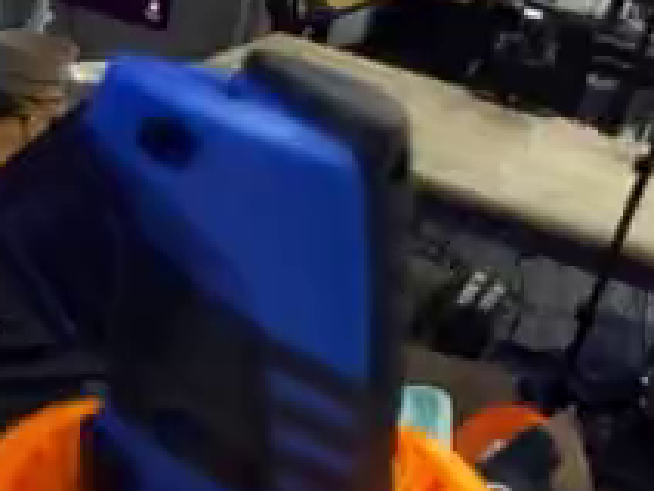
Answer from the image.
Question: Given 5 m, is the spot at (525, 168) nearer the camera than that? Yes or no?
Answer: Yes.

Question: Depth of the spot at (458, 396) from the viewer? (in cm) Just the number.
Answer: 116.2

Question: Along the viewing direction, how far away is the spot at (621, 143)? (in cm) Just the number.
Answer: 281.0

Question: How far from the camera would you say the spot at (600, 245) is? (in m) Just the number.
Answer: 2.122

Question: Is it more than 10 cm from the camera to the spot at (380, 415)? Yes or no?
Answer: Yes.

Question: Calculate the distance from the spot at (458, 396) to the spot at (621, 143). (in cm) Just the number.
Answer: 178.6

